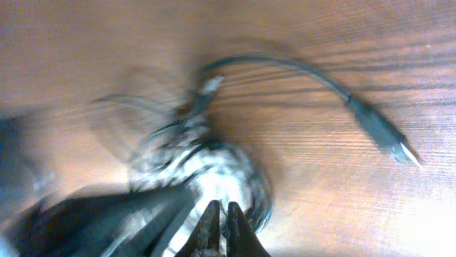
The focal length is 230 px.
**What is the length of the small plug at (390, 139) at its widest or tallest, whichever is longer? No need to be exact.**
5 cm

